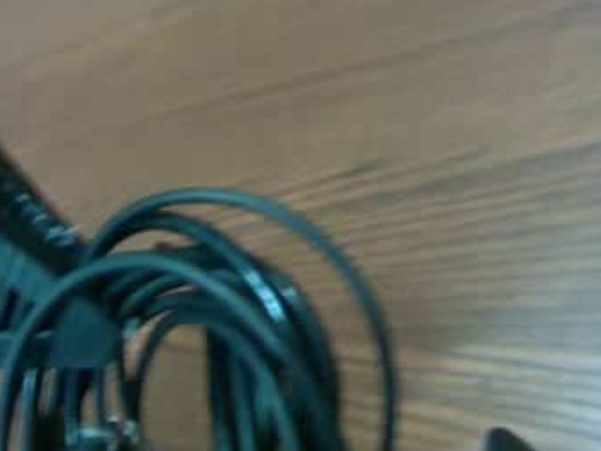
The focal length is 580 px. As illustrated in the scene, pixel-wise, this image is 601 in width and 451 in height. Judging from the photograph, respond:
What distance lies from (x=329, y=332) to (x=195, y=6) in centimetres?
43.9

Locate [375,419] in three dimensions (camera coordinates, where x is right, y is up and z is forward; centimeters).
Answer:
(3.9, -10.0, 29.2)

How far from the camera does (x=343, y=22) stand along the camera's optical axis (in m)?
0.473

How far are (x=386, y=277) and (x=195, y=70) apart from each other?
1.076 ft

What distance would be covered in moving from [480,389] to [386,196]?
0.135 m

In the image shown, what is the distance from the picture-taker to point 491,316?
0.940ft

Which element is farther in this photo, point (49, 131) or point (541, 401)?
point (49, 131)

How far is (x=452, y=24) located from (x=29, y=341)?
0.360 metres

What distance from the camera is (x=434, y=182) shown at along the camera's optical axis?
34.6 centimetres

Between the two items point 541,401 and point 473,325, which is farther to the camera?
point 473,325

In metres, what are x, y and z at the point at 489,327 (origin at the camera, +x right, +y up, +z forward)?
(0.095, -0.051, 0.284)

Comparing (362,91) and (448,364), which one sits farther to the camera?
(362,91)

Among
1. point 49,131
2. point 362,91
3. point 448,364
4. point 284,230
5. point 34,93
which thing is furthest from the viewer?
point 34,93

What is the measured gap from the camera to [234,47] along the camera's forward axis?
21.43 inches

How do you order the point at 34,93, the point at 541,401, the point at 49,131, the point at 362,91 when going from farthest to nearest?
1. the point at 34,93
2. the point at 49,131
3. the point at 362,91
4. the point at 541,401

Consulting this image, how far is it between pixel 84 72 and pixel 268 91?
1.068 feet

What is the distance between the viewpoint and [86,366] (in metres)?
0.141

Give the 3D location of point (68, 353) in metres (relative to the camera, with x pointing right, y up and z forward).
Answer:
(-0.055, -0.031, 0.139)

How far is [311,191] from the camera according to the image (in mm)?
397

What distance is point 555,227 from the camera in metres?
0.291

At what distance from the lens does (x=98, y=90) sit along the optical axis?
65.6 cm

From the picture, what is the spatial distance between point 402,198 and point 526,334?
115 millimetres

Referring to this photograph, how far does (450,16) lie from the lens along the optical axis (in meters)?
0.409
